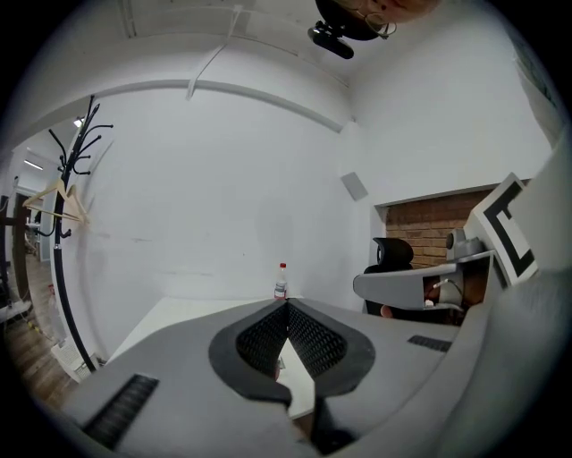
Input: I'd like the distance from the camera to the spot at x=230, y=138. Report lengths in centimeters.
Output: Around 73.2 centimeters.
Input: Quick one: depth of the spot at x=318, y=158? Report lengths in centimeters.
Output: The depth is 98.3 centimeters.
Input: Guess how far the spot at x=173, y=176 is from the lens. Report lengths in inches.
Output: Looks like 23.6 inches.
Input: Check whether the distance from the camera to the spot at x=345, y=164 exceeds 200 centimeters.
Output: No.
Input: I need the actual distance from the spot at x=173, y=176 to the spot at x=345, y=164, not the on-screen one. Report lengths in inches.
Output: roughly 48.1 inches
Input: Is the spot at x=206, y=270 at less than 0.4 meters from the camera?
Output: No.
